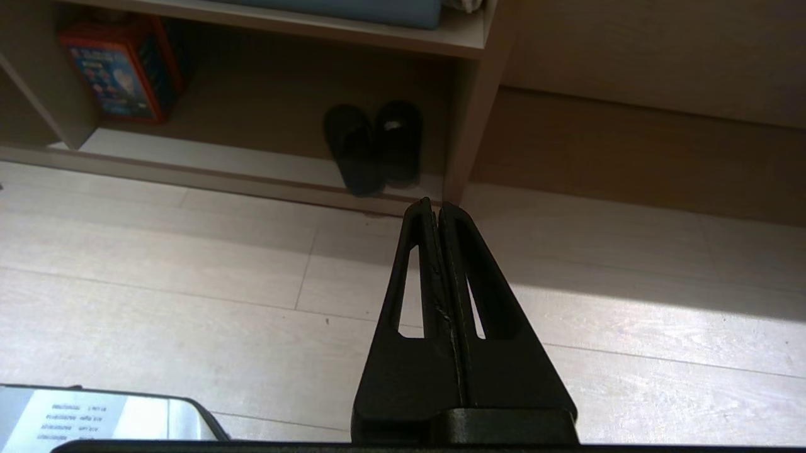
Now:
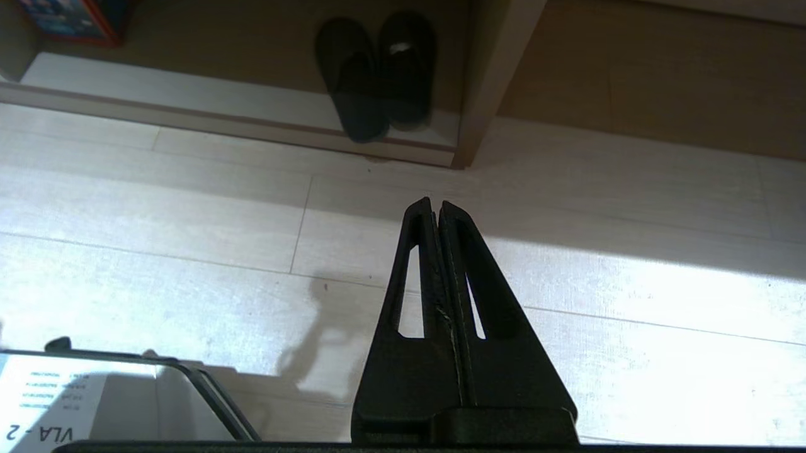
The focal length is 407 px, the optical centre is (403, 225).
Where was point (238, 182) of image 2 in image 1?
[252, 233]
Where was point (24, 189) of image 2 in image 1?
[64, 237]
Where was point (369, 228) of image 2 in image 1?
[367, 272]
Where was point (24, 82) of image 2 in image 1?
[81, 149]
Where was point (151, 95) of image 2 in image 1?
[186, 160]
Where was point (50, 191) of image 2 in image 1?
[86, 239]
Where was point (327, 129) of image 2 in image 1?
[332, 187]
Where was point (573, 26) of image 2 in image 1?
[534, 115]
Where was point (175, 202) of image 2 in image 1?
[196, 248]
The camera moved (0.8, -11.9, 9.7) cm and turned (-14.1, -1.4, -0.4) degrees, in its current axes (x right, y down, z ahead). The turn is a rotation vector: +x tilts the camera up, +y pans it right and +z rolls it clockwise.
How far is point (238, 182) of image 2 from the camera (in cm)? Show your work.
Match in image 1: (252, 233)
Lens distortion: small
Without the rotation = (252, 233) rotated by (14.1, 1.4, 0.4) degrees = (260, 131)
Shift in y = 131 - 182 = -51 px
Pixels from centre = 131 - 225 = -94 px
Depth = (focal length × move down - pixels from centre × move ahead) / shift = (407 × (-11.9) - (-94) × 9.7) / (-51) = (-4843.3 - (-911.8)) / (-51) = -3931.5 / (-51) = 77.1 cm
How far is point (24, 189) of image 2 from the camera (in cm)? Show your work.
Match in image 1: (64, 237)
Lens distortion: small
Without the rotation = (64, 237) rotated by (14.1, 1.4, 0.4) degrees = (73, 134)
Shift in y = 134 - 189 = -55 px
Pixels from centre = 134 - 225 = -91 px
Depth = (focal length × move down - pixels from centre × move ahead) / shift = (407 × (-11.9) - (-91) × 9.7) / (-55) = (-4843.3 - (-882.7)) / (-55) = -3960.6 / (-55) = 72.0 cm
